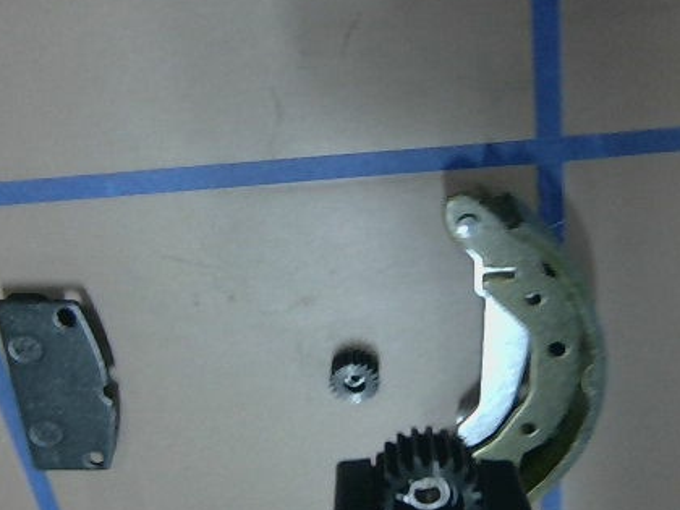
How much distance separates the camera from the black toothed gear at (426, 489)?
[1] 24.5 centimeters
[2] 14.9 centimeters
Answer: 2
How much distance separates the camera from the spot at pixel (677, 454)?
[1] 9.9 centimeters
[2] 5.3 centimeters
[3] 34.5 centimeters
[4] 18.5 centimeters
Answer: 3
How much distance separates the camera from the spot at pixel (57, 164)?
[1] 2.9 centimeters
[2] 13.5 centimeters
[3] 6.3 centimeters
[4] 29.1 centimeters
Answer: 4
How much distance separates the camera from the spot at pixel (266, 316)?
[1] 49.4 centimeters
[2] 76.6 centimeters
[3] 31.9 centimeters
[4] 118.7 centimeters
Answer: 3
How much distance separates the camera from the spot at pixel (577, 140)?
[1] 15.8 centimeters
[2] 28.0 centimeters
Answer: 2
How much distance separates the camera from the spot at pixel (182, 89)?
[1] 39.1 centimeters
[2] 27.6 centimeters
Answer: 2
